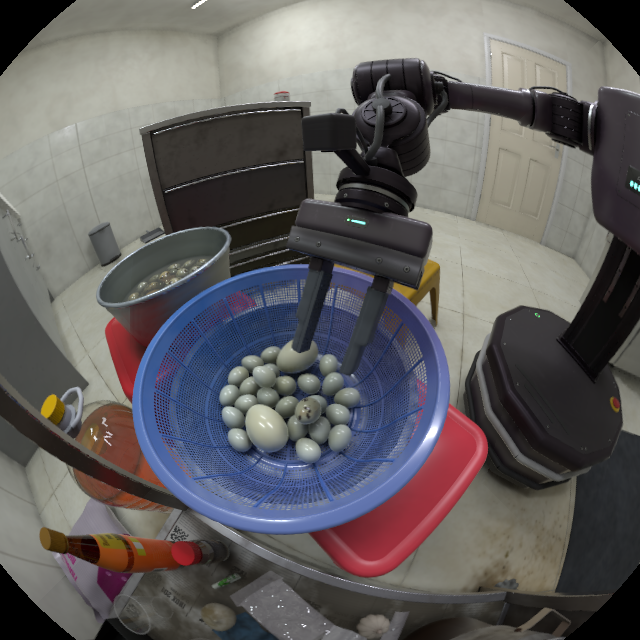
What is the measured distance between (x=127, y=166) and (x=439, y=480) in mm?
3077

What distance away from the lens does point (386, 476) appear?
0.12 m

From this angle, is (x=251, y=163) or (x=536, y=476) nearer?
(x=536, y=476)

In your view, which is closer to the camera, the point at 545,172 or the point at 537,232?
the point at 545,172

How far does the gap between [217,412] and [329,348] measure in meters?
0.17

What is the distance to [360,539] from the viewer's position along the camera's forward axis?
160 millimetres

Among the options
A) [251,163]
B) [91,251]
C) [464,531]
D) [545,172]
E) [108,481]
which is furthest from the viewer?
[91,251]

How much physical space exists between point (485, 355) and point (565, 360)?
0.24 meters

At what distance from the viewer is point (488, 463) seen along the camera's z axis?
435 mm

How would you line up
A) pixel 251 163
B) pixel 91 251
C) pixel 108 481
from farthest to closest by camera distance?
pixel 91 251 → pixel 251 163 → pixel 108 481

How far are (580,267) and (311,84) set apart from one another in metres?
3.38

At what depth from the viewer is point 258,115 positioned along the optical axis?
612mm

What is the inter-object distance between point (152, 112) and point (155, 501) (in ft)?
10.60

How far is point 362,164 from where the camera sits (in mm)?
140

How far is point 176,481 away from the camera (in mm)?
113

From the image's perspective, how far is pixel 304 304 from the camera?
0.21m

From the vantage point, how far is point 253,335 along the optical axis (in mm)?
325

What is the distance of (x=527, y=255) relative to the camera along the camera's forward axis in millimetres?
1430

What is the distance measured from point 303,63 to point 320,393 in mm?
3111

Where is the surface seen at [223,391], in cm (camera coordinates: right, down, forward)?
(-11.2, 8.3, 25.7)

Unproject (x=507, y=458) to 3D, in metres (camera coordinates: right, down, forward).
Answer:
(0.426, 0.315, 0.369)

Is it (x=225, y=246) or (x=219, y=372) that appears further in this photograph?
(x=225, y=246)

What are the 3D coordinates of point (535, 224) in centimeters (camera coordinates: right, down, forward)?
(215.3, -95.4, 160.5)
